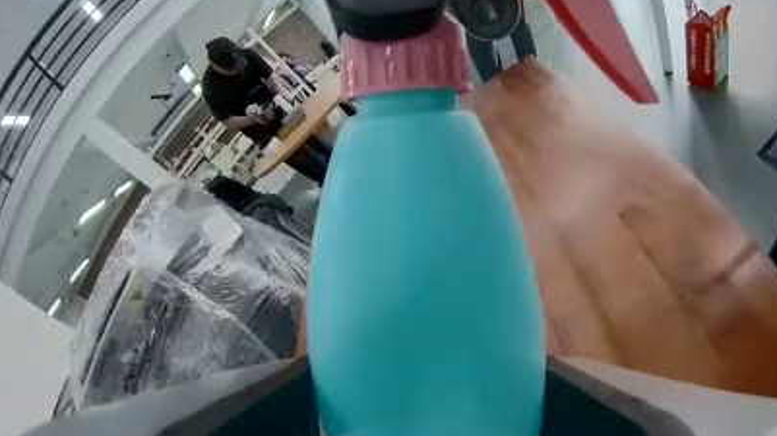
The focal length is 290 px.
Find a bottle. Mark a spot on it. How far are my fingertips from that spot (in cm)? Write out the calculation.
Where the fingertips would meet: at (449, 350), depth ≈ 11.0 cm
Bottle: at (427, 343), depth ≈ 5.8 cm
Forward = object depth - fingertip depth = 5.8 - 11.0 = -5.2 cm
Right of the fingertips ≈ -0.8 cm
Down from the fingertips ≈ -2.7 cm
Distance = √(forward² + right² + down²) = √((-5.2)² + (-0.8)² + (-2.7)²) = 5.9 cm
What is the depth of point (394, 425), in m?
0.058
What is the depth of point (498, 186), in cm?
6.4
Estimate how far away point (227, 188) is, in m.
1.307
